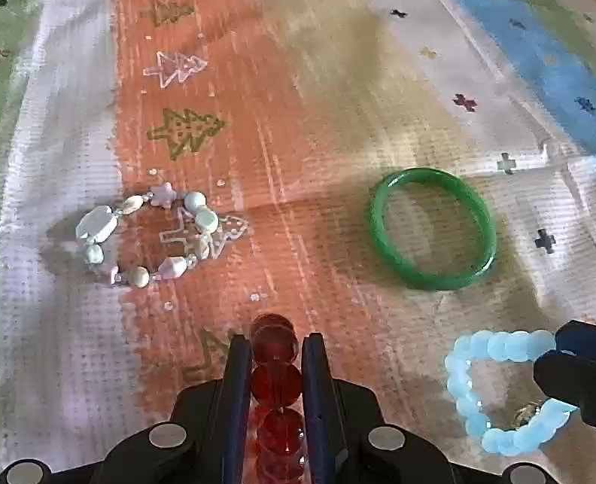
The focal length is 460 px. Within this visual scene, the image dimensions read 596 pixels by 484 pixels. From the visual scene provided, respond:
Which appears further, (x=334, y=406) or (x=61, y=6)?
(x=61, y=6)

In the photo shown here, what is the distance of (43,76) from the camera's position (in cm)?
26.0

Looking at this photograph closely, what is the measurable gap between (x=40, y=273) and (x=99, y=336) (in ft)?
0.146

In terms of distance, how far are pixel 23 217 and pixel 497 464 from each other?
258 mm

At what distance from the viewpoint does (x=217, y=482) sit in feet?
0.230

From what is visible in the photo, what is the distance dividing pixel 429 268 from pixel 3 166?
0.237 m

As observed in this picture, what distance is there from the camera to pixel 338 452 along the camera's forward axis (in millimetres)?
77

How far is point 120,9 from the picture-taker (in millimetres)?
308

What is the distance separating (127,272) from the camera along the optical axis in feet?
0.662

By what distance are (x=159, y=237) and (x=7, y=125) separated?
13.0cm

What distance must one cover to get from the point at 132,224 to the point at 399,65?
0.712 ft

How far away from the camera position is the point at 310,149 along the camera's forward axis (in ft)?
0.840

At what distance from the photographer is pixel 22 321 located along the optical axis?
7.01 inches

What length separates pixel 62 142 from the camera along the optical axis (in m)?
0.235

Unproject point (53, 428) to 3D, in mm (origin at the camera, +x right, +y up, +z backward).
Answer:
(-98, -76, -157)

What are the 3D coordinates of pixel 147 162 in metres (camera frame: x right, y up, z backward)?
(-0.080, 0.043, -0.237)

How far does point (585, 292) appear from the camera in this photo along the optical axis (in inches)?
9.23

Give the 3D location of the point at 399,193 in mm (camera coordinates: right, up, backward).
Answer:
(56, 26, -251)

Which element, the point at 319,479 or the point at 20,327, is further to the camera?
the point at 20,327

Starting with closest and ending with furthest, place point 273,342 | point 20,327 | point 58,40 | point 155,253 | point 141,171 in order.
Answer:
1. point 273,342
2. point 20,327
3. point 155,253
4. point 141,171
5. point 58,40

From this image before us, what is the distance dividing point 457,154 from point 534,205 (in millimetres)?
59

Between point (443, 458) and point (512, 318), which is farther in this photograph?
point (512, 318)

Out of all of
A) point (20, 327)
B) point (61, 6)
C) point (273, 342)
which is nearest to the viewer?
point (273, 342)
